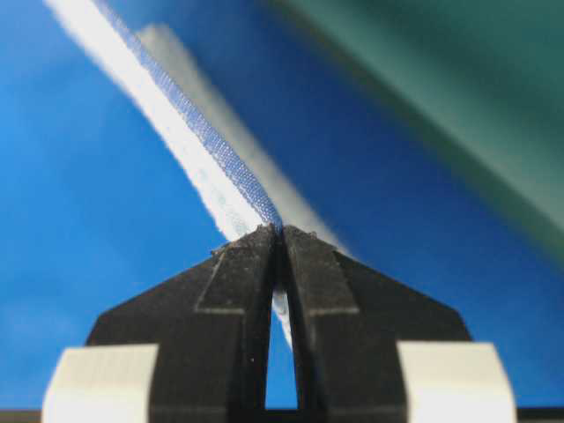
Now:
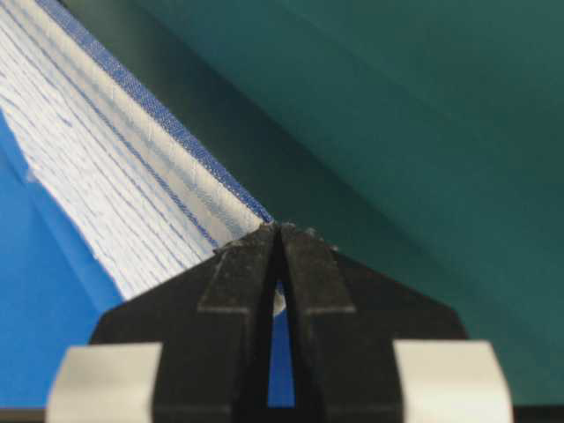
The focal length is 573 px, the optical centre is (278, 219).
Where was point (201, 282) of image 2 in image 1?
on the gripper
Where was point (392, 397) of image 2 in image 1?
on the gripper
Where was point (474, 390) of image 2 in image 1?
on the gripper
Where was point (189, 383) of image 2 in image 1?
on the gripper
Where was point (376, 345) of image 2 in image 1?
on the gripper
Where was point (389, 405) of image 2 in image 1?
on the gripper
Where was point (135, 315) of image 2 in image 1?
on the gripper
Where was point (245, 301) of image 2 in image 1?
on the gripper
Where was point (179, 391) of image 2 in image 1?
on the gripper
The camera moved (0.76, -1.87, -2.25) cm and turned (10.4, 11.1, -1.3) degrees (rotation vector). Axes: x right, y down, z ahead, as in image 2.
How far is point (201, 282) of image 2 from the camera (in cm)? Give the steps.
In image 1: it moves with the camera, so can't triangulate
Depth: about 10.2 cm
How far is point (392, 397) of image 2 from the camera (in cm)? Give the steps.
In image 1: it moves with the camera, so can't triangulate
Depth: about 7.7 cm
